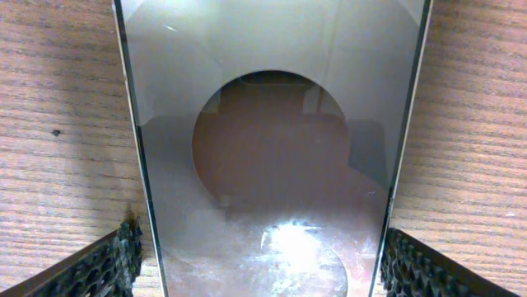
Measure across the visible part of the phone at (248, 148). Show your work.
True span ~ 8.7 cm
Edges: (137, 148), (403, 148)
Span in the image = 403 - 137 = 266 px
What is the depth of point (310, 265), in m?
0.102
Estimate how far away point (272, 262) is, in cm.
10.1
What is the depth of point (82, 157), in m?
0.085
